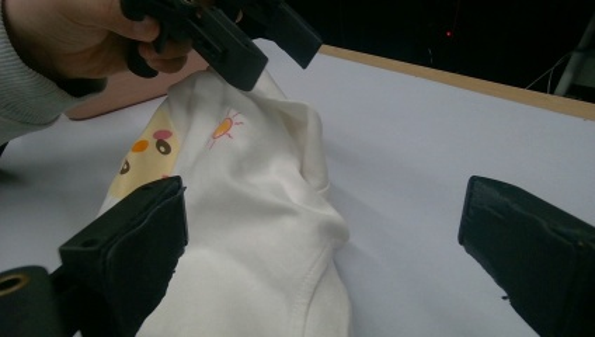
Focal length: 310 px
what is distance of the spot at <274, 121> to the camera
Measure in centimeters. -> 19.1 cm.
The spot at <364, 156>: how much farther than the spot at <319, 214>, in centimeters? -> 12.9 cm.
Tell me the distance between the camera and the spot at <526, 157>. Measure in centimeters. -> 27.1 cm.
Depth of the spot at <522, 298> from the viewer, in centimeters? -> 6.9 cm.
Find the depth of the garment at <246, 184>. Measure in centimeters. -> 16.6 cm.
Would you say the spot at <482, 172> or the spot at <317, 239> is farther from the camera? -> The spot at <482, 172>.
